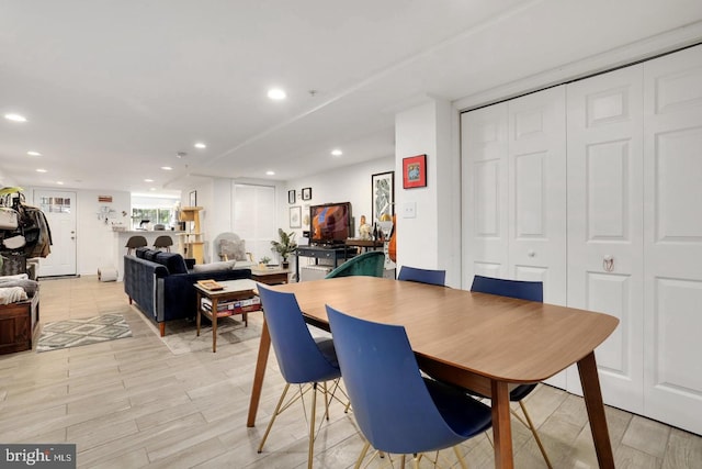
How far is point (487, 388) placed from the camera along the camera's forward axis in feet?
3.20

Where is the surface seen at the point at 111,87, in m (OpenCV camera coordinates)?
(-1.90, -1.16, 2.67)

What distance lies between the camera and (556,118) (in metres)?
2.42

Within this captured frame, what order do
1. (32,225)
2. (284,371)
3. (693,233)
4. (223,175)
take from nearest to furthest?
(284,371) < (693,233) < (32,225) < (223,175)

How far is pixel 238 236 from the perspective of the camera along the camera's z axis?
23.5 ft

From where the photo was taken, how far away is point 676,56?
6.45 ft

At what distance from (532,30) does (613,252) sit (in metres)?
1.47

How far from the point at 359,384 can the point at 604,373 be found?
6.92 ft

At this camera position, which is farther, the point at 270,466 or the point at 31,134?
the point at 31,134

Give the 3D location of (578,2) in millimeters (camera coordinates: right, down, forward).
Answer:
(1148, -1168, 1704)

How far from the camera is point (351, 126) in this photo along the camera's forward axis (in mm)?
3750

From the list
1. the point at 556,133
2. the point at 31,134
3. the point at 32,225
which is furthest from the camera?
the point at 32,225

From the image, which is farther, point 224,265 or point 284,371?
point 224,265

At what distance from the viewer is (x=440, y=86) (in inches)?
104

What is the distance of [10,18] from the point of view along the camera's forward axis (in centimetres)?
181

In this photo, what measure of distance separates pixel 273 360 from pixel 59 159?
502 cm

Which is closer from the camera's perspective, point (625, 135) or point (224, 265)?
point (625, 135)

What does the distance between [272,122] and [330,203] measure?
2828 millimetres

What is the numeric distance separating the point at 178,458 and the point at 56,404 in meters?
1.16

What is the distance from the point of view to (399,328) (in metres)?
0.89

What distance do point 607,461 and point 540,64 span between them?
2.30m

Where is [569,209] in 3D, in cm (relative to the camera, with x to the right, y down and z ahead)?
(154, -18, 238)

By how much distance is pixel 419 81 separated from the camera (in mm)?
2590
